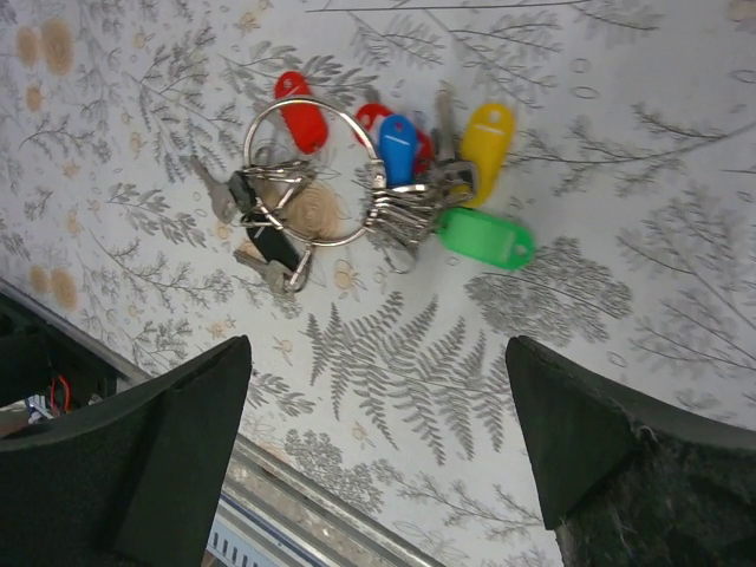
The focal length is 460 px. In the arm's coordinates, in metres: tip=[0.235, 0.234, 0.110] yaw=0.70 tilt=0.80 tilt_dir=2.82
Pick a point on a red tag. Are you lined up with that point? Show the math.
Red tag: at (305, 121)
Where the gripper would land if lowered straight down: (476, 286)
Gap right in the image ≈ -0.099 m
Gap up in the image ≈ 0.086 m
Image right, in the arm's axes = (cos(yaw), sin(yaw)) = (cos(0.70), sin(0.70)) = (0.765, 0.644)
Image up, in the arm's axes = (-sin(yaw), cos(yaw)) = (-0.644, 0.765)
Move = gap right × image right + gap up × image up = -0.099 × (0.765, 0.644) + 0.086 × (-0.644, 0.765) = (-0.131, 0.002) m
Goal = tip + move = (0.235, 0.234) + (-0.131, 0.002) = (0.104, 0.236) m
Distance to move = √((-0.131)² + 0.002²) = 0.131 m
Lined up (within 0.02 m)? 0.131 ≥ 0.02, so no
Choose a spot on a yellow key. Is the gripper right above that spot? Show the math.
Yellow key: at (487, 138)
Where the gripper would land if lowered straight down: (476, 286)
Gap right in the image ≈ 0.004 m
Gap up in the image ≈ 0.072 m
Image right, in the arm's axes = (cos(yaw), sin(yaw)) = (cos(0.70), sin(0.70)) = (0.765, 0.644)
Image up, in the arm's axes = (-sin(yaw), cos(yaw)) = (-0.644, 0.765)
Move = gap right × image right + gap up × image up = 0.004 × (0.765, 0.644) + 0.072 × (-0.644, 0.765) = (-0.043, 0.058) m
Goal = tip + move = (0.235, 0.234) + (-0.043, 0.058) = (0.192, 0.292) m
Distance to move = √((-0.043)² + 0.058²) = 0.072 m
Lined up (within 0.02 m)? 0.072 ≥ 0.02, so no
